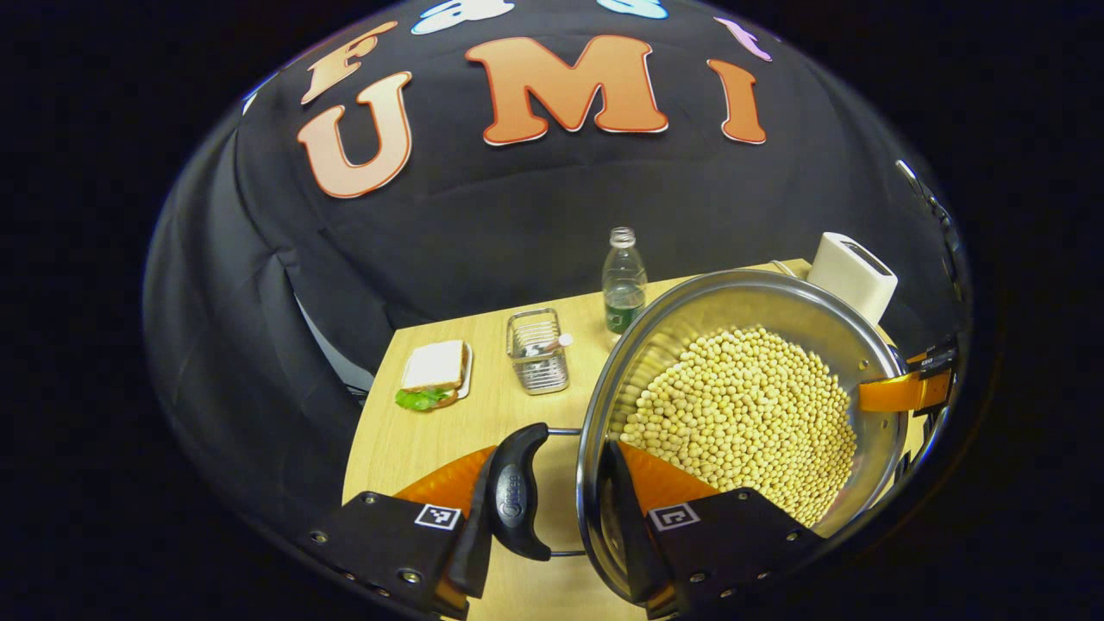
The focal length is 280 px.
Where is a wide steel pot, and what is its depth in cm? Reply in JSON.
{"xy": [742, 298], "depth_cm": 18.3}
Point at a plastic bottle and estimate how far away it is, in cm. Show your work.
Position in the image: (623, 270)
Opposite edges: (602, 280), (646, 280)
Apparent size = 646 - 602 = 44 px
Physical size: about 5.7 cm
Depth = focal length * physical size / apparent size = 280 * 5.7 / 44 = 36.3 cm
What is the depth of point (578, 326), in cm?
51.1
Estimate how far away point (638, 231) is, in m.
0.556
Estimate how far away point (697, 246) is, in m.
0.581
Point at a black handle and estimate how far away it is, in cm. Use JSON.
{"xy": [511, 484], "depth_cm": 9.5}
